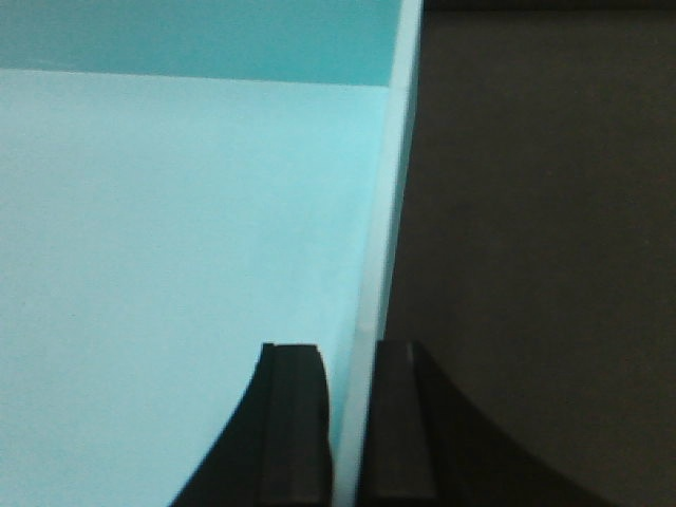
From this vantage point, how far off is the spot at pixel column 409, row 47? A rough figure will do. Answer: About 14 cm from the camera.
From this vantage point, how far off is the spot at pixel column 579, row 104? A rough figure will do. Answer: About 72 cm from the camera.
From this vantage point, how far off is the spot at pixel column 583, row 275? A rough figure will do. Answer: About 56 cm from the camera.
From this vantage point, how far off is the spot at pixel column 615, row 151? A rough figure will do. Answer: About 67 cm from the camera.
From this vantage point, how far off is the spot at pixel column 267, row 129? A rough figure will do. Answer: About 23 cm from the camera.
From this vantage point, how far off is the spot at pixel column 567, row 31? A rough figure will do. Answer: About 79 cm from the camera.
